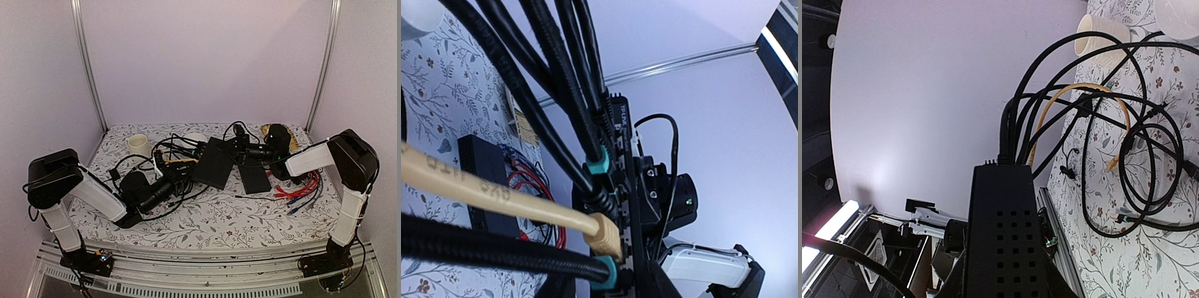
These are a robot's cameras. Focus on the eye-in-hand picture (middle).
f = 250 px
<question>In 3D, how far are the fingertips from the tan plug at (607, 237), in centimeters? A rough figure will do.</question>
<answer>2</answer>
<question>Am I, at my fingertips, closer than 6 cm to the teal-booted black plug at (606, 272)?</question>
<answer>yes</answer>
